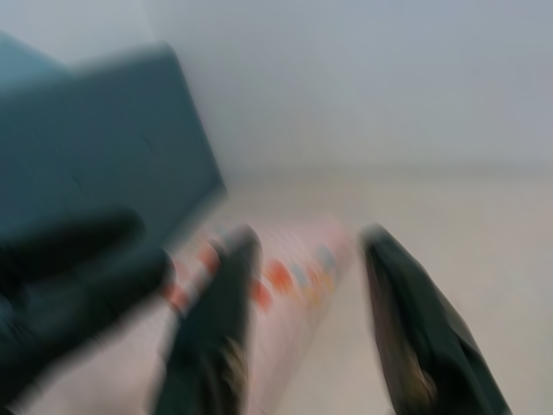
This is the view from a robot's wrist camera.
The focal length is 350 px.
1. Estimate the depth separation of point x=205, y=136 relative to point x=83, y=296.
38.0 inches behind.
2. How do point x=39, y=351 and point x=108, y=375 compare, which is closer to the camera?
Point x=39, y=351.
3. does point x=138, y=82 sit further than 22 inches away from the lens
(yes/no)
Yes
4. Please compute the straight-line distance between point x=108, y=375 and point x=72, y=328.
13.8 inches
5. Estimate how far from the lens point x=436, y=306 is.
Estimated at 2.7 inches.
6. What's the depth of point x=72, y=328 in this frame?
4.9 inches.
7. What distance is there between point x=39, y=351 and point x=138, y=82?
Approximately 34.2 inches.
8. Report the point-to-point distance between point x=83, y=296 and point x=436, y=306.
I'd say 4.7 inches.
